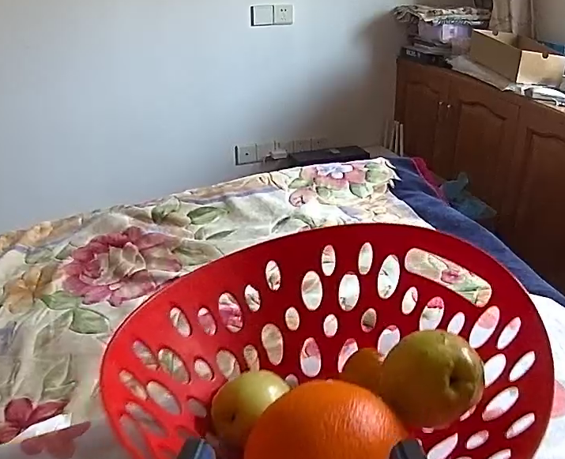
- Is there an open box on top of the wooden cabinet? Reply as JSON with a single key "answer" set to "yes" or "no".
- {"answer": "yes"}
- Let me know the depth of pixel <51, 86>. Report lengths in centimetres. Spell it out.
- one hundred sixty-six centimetres
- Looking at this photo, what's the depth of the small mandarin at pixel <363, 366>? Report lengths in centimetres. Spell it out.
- twenty-eight centimetres
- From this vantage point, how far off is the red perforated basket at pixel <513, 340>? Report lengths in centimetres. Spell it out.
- twenty-six centimetres
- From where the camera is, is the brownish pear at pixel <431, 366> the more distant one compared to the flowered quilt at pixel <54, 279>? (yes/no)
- no
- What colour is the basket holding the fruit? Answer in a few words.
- bright red
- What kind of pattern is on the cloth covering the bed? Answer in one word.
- floral
